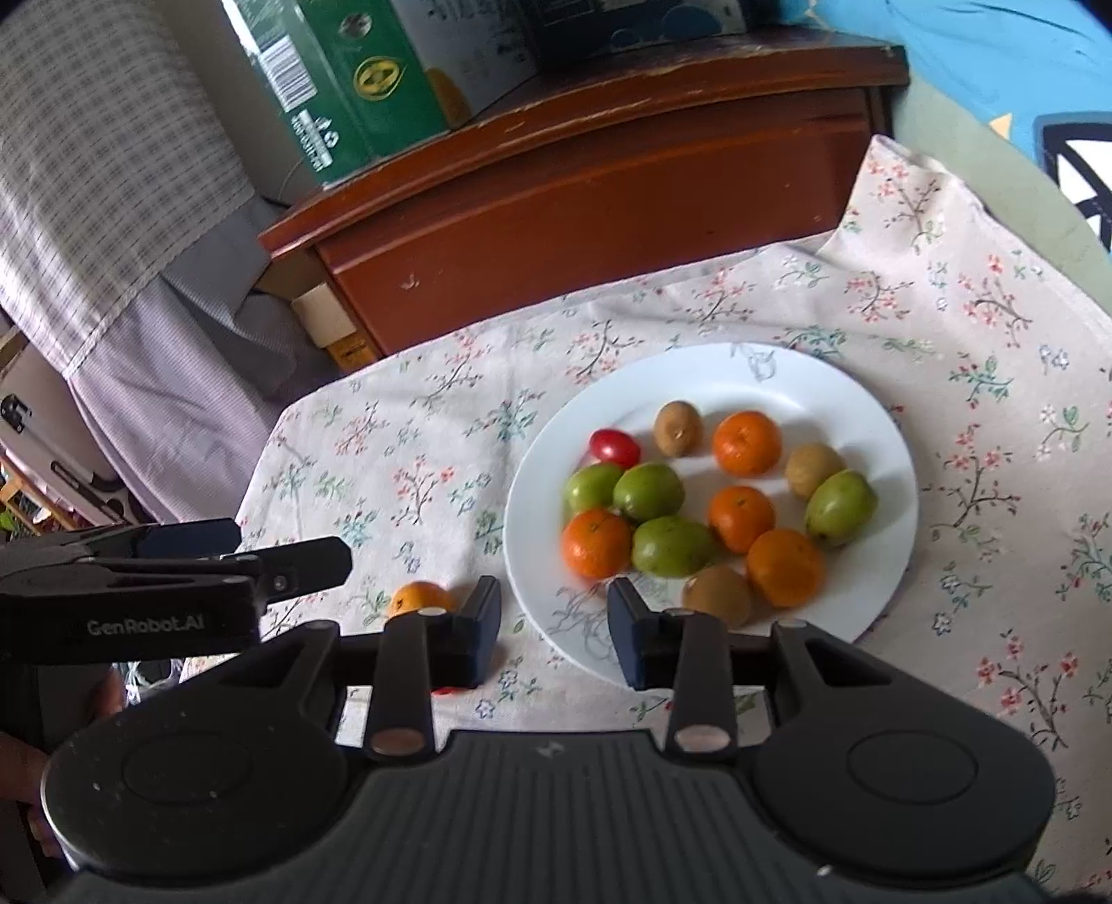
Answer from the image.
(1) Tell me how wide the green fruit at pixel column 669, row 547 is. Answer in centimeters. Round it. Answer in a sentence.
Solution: Side to side, the width of the green fruit at pixel column 669, row 547 is about 3 cm.
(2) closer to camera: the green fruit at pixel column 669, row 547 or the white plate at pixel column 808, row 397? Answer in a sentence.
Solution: The nearer to the camera, of the green fruit at pixel column 669, row 547 and the white plate at pixel column 808, row 397, is the green fruit.
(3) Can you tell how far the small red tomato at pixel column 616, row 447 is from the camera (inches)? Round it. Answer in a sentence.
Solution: The small red tomato at pixel column 616, row 447 has a depth from the camera of 10 in.
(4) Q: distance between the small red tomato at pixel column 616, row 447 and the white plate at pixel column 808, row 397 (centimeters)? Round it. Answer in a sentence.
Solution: The distance separating the small red tomato at pixel column 616, row 447 and the white plate at pixel column 808, row 397 is roughly 11 cm.
